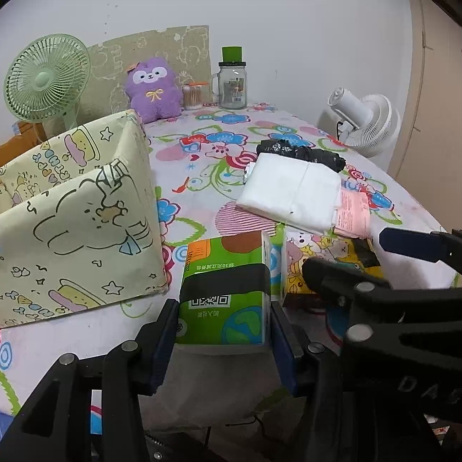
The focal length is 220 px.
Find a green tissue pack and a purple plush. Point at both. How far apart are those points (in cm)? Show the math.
Green tissue pack: pixel (225, 289), depth ≈ 11.2 cm
Purple plush: pixel (151, 90), depth ≈ 42.2 cm
Offset across the image ≈ 44.9 cm
Depth offset = 42.2 − 11.2 = 31.0 cm
Distance = √(offset across the image² + depth offset²) = √(44.9² + 31.0²) = 54.6 cm
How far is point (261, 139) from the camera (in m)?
0.337
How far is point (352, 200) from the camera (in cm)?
20.2
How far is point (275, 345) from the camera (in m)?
0.089
